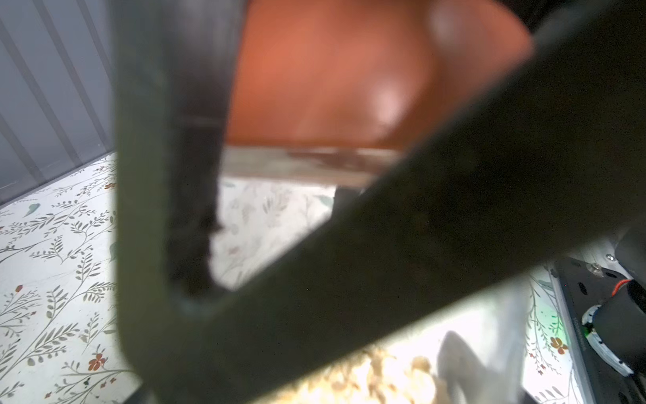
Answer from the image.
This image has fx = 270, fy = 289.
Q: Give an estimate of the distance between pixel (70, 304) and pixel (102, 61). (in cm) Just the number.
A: 40.7
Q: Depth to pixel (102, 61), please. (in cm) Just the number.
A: 47.3
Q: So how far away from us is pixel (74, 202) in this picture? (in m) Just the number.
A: 0.393
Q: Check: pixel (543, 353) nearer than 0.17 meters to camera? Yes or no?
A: No.
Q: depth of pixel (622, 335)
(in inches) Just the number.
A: 9.2
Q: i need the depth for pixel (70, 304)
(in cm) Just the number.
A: 28.1
